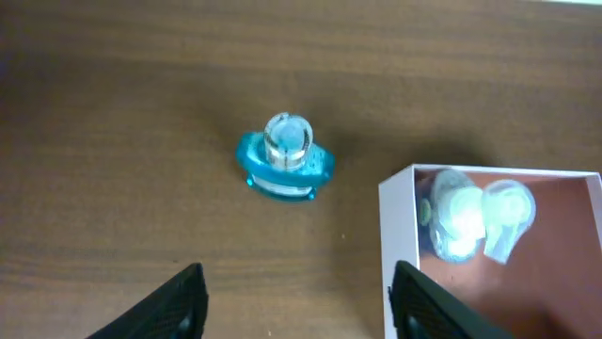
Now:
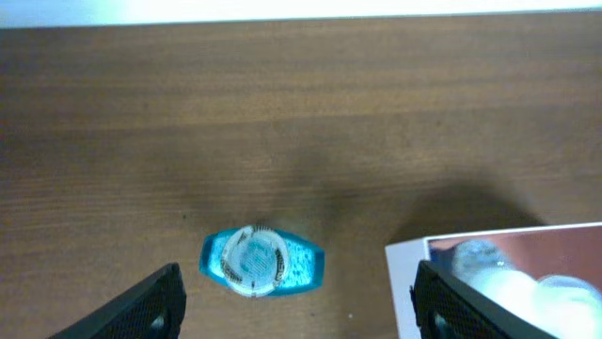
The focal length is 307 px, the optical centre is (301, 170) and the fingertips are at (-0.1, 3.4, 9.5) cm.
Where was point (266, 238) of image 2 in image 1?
[297, 122]
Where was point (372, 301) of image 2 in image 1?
[362, 227]
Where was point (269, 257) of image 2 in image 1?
[298, 134]
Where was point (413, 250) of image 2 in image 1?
[402, 179]
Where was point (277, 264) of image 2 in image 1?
[304, 139]
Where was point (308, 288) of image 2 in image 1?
[320, 180]
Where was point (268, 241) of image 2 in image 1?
[298, 124]
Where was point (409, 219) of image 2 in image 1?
[401, 165]
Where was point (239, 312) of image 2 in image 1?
[251, 222]
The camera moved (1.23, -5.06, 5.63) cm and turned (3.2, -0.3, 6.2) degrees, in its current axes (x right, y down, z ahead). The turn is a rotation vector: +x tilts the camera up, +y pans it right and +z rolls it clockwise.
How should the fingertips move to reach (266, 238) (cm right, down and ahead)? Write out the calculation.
In image 1: (297, 122)
Lens distortion: small
With the camera's turn undone = (297, 122) rotated by (-3.2, 0.3, -6.2) degrees = (294, 140)
Parallax in y = 140 − 238 = -98 px
Pixels from centre = 140 − 170 = -30 px
Depth = (focal length × move down − pixels from centre × move ahead) ÷ parallax = (307 × (-5.06) − (-30) × 5.63) ÷ (-98) = (-1553.42 − (-168.9)) ÷ (-98) = -1384.52 ÷ (-98) = 14.1 cm
Right of the camera = (x − centre x) × depth ÷ focal length = (266 − 301) × 14.1 ÷ 307 = -1.6 cm
Down from the camera = (y − centre y) × depth ÷ focal length = (238 − 170) × 14.1 ÷ 307 = 3.1 cm
From the fingertips = (right, down, depth) − fingertips = (-1.6, 3.1, 14.1) − (-0.1, 3.4, 9.5) = (-1.5, -0.3, 4.6) cm
Would the fingertips close on that exact spot? no
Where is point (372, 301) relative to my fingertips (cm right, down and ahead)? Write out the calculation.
In image 1: (362, 227)
Lens distortion: small
With the camera's turn undone = (362, 227) rotated by (-3.2, 0.3, -6.2) degrees = (371, 238)
Parallax in y = 238 − 301 = -63 px
Pixels from centre = 238 − 170 = 68 px
Depth = (focal length × move down − pixels from centre × move ahead) ÷ parallax = (307 × (-5.06) − 68 × 5.63) ÷ (-63) = (-1553.42 − 382.84) ÷ (-63) = -1936.26 ÷ (-63) = 30.7 cm
Right of the camera = (x − centre x) × depth ÷ focal length = (372 − 301) × 30.7 ÷ 307 = 7.1 cm
Down from the camera = (y − centre y) × depth ÷ focal length = (301 − 170) × 30.7 ÷ 307 = 13.1 cm
From the fingertips = (right, down, depth) − fingertips = (7.1, 13.1, 30.7) − (-0.1, 3.4, 9.5) = (7.2, 9.7, 21.2) cm
Would the fingertips close on that exact spot? no
